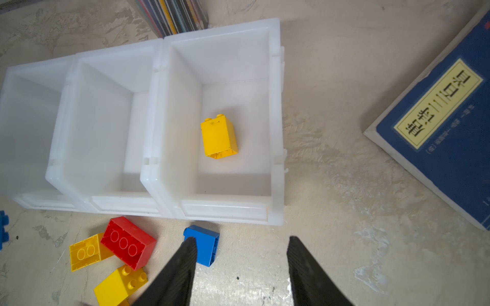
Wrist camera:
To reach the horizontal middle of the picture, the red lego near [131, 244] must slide right.
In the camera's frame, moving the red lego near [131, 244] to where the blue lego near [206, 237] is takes 97 millimetres right, 15 millimetres up and 12 millimetres back.
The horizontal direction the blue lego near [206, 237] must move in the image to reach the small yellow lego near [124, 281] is left.
